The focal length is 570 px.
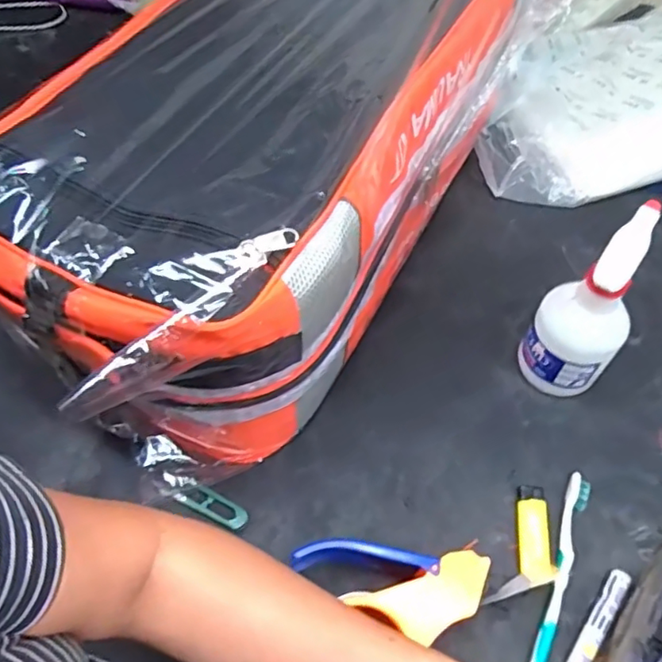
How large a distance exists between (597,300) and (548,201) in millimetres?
256

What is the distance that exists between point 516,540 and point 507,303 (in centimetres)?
26.2

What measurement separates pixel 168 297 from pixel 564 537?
384 mm

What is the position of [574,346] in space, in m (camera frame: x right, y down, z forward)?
(0.218, 0.014, 0.517)

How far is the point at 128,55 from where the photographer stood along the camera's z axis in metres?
0.510

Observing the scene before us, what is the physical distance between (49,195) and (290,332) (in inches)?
7.90

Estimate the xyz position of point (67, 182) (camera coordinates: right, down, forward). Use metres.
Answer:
(-0.190, -0.107, 0.416)

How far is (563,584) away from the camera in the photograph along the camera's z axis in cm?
46.6

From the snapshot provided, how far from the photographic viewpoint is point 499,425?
1.836 feet

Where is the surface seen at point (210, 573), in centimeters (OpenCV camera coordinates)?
(-6.6, 13.3, 31.0)

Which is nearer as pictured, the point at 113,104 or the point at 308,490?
the point at 113,104

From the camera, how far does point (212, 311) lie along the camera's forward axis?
0.350 m

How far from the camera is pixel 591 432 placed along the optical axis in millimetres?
556

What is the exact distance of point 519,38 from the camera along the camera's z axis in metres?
0.767

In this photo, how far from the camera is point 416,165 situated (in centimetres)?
55.4

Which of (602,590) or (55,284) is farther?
(602,590)

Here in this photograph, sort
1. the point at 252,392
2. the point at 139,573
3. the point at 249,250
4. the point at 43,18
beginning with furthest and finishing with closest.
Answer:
the point at 43,18, the point at 252,392, the point at 249,250, the point at 139,573

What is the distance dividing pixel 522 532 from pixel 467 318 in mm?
235

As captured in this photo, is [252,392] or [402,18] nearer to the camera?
[252,392]

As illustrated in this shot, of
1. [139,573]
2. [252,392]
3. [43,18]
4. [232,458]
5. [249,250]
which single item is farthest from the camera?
[43,18]

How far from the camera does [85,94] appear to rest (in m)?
0.478

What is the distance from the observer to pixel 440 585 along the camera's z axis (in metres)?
0.424

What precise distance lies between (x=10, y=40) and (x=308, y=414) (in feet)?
2.729
